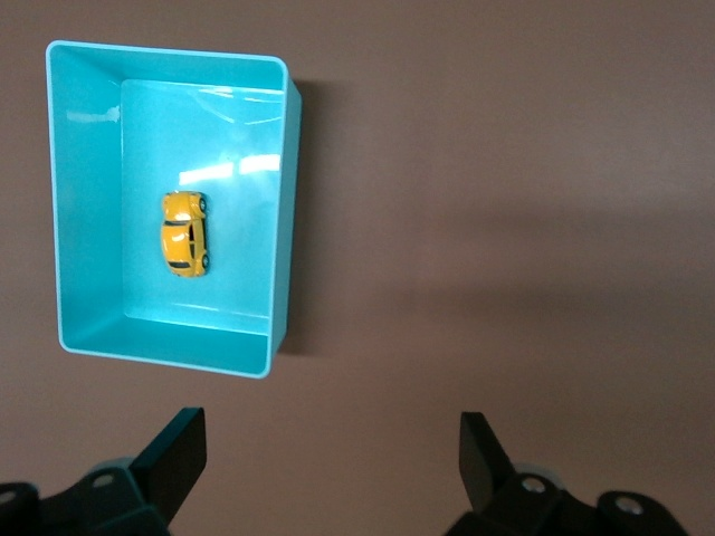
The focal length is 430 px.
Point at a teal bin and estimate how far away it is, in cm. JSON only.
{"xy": [282, 212], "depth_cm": 45.1}
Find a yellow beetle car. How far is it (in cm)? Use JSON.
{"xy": [184, 233], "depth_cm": 50.7}
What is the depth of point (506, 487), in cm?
10.7
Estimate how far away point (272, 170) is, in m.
0.518
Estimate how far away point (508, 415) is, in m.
0.546
